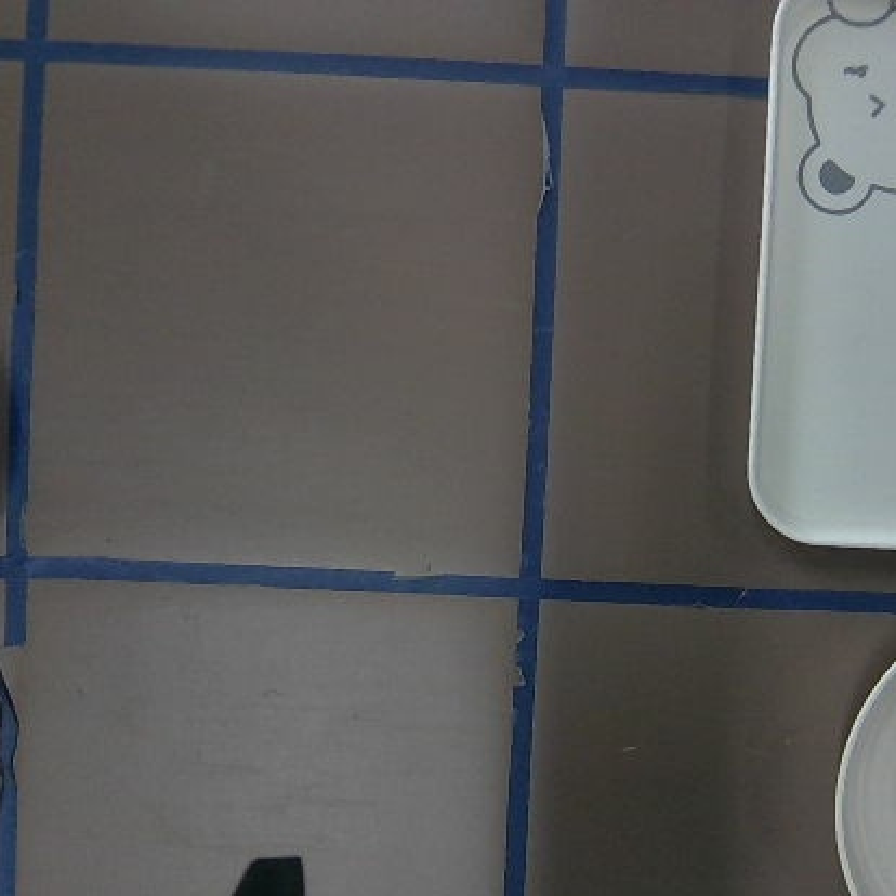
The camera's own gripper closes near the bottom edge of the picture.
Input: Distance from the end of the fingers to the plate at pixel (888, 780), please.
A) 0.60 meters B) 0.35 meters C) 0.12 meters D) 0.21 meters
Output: B)
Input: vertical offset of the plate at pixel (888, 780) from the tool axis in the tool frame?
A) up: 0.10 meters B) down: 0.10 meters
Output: B)
